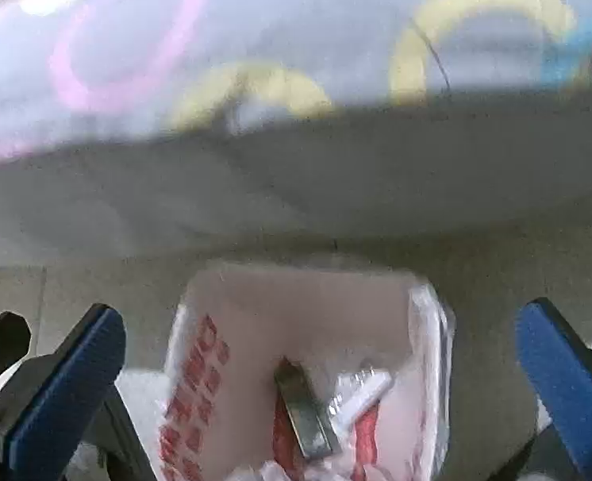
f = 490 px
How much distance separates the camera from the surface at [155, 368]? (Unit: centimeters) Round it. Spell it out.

sixty-five centimetres

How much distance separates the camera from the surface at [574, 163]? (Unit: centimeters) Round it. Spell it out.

thirty centimetres

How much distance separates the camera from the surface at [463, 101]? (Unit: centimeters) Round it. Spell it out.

twenty-one centimetres

